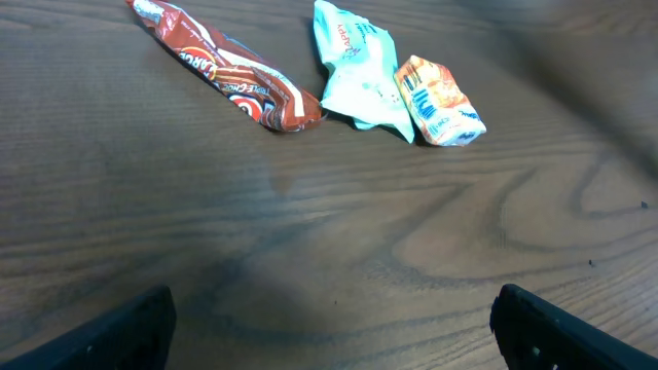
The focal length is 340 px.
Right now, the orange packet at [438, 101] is 8.0 inches from the gripper tips.
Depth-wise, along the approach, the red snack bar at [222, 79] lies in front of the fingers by 6.5 inches.
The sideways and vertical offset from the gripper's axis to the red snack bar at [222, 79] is 2.9 inches left and 1.5 inches up.
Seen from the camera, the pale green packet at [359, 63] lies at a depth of 10.2 inches.
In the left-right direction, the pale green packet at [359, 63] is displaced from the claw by 0.9 inches right.
